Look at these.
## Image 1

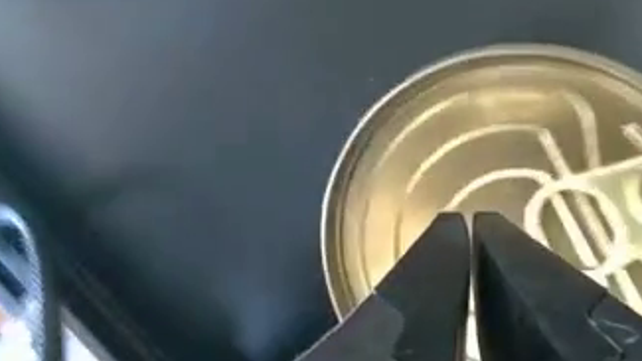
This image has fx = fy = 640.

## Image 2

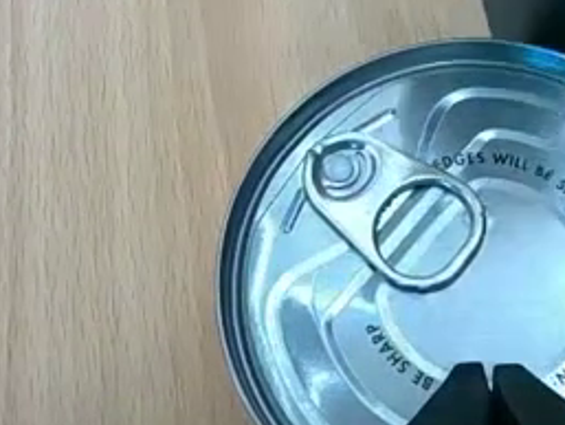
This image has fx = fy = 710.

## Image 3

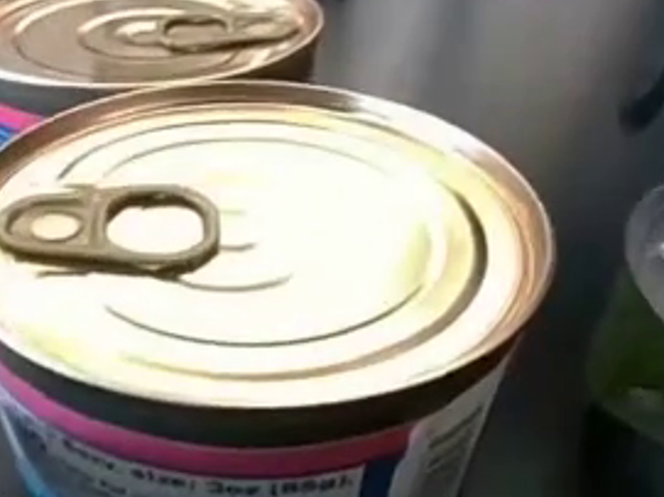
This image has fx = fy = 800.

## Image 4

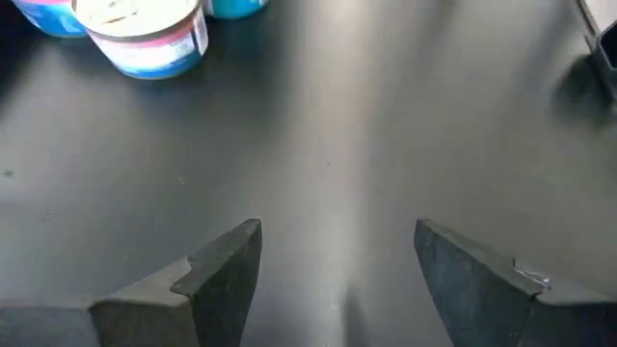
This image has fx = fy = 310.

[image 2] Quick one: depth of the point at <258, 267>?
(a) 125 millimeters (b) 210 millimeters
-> (a) 125 millimeters
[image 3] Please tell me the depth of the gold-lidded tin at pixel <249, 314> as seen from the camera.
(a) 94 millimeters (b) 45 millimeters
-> (a) 94 millimeters
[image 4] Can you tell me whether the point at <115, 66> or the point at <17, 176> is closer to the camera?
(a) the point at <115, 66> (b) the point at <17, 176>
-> (b) the point at <17, 176>
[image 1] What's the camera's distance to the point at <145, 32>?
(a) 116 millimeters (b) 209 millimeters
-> (b) 209 millimeters
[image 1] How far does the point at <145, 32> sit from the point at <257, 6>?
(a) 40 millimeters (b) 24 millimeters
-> (a) 40 millimeters
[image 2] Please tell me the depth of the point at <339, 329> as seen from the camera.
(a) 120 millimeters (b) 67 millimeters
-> (a) 120 millimeters
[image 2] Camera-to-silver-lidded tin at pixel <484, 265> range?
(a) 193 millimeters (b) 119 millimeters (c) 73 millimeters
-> (b) 119 millimeters
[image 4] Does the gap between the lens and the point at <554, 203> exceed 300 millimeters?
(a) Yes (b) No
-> (b) No
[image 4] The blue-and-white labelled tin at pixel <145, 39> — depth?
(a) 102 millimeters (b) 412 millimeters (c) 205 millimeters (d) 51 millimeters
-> (c) 205 millimeters
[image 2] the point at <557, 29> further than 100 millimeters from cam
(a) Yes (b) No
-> (a) Yes
